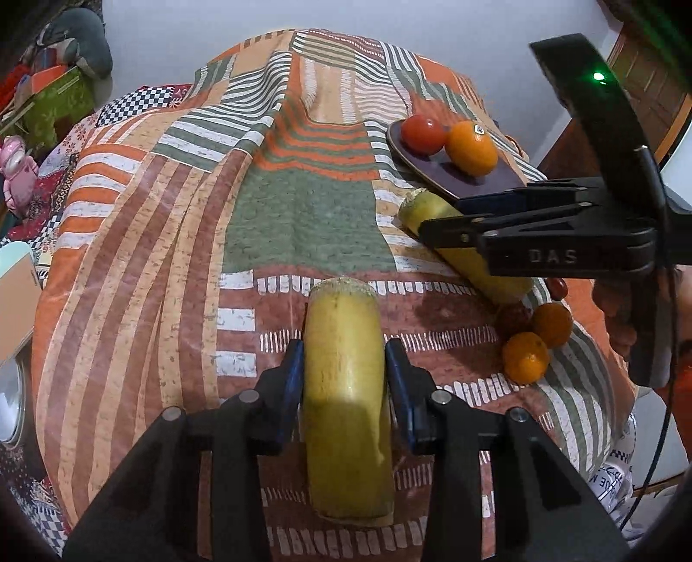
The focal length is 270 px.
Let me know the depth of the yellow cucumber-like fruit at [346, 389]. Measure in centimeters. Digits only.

9.1

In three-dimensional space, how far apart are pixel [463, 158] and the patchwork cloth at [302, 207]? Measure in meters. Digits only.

0.184

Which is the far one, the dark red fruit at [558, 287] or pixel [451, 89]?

pixel [451, 89]

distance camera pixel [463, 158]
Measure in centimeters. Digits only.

24.1

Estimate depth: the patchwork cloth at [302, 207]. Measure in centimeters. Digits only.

17.7

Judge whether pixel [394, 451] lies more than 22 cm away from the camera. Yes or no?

No

